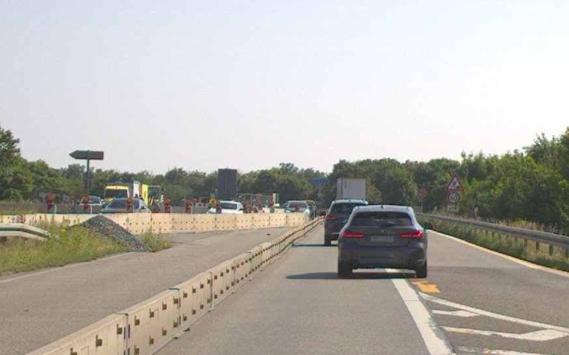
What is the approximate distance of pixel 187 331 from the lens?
22755mm

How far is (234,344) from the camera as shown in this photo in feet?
76.0

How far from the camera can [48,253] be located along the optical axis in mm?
47719

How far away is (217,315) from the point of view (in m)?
28.3

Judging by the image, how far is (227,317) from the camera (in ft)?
92.9

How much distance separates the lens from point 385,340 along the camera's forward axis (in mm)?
23980

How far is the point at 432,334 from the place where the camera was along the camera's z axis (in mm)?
25228
